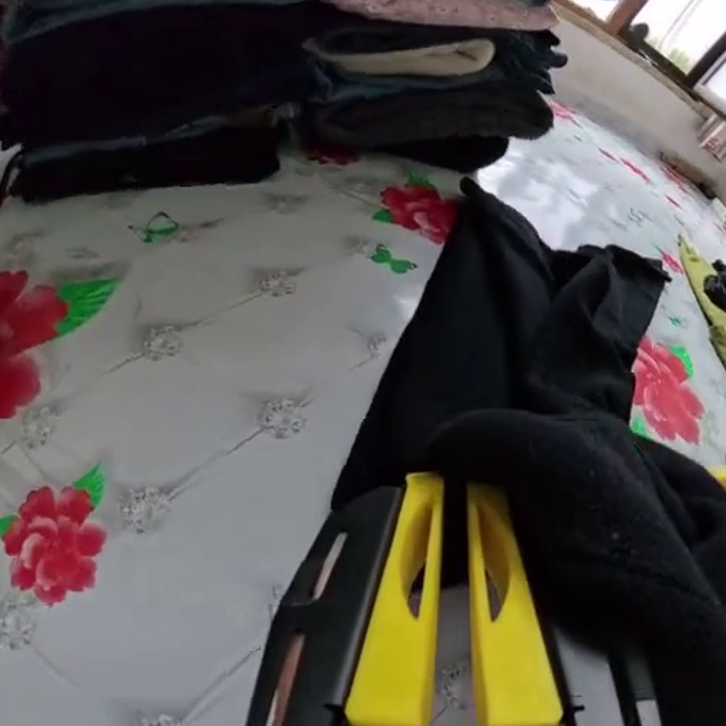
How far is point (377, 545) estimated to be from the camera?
0.086m

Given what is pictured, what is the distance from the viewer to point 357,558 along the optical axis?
0.271ft

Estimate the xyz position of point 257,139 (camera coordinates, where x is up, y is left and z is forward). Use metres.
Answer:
(0.241, 0.120, 0.415)

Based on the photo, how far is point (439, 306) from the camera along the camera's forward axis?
0.351 metres

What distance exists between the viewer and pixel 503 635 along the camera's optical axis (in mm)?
59

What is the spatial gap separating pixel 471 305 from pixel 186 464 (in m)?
0.261

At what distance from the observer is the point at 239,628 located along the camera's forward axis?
174 millimetres

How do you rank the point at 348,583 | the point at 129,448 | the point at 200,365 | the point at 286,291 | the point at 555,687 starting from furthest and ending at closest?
the point at 286,291
the point at 200,365
the point at 129,448
the point at 348,583
the point at 555,687

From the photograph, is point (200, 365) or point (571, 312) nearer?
point (200, 365)

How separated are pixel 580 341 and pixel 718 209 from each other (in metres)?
1.779

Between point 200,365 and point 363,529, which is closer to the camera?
point 363,529

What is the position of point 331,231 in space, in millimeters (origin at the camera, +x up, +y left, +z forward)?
(126, 33, 393)

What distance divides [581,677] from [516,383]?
27.9 cm

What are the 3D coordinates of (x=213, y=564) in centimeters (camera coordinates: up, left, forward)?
(-10.0, 8.5, 19.5)

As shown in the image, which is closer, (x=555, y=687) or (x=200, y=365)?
(x=555, y=687)

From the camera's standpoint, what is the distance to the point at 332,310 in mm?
328

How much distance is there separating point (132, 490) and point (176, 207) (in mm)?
270

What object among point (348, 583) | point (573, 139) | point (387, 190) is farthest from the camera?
point (573, 139)

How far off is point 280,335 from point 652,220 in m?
0.900

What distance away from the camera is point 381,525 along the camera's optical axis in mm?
92

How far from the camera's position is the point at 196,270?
32.4 centimetres

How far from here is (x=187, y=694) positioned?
5.77 inches

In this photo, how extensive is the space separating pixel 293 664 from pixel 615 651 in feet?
0.200
